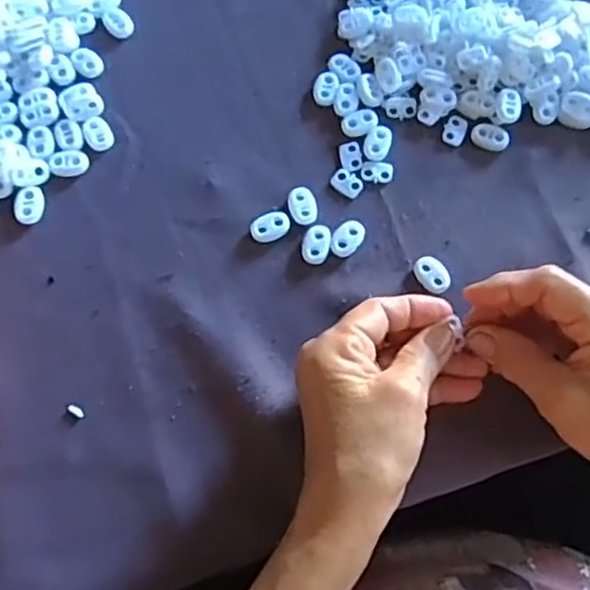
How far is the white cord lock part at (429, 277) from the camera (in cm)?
38.1
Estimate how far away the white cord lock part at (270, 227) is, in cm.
38.8
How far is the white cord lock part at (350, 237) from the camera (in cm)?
38.8
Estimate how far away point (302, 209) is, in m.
0.391
